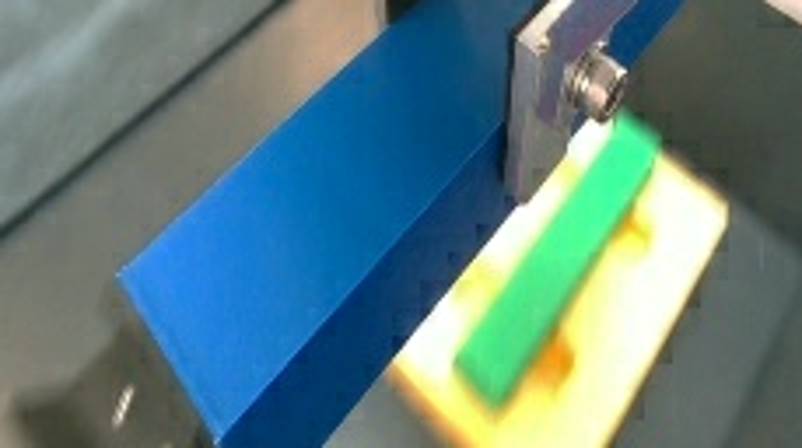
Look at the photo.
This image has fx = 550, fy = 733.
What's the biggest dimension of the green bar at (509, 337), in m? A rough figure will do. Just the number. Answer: 0.20
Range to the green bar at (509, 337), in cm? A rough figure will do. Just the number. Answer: 35
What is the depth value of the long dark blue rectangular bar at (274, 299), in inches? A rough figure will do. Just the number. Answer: 4
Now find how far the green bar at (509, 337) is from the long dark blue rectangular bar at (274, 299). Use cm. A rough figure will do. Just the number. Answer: 26
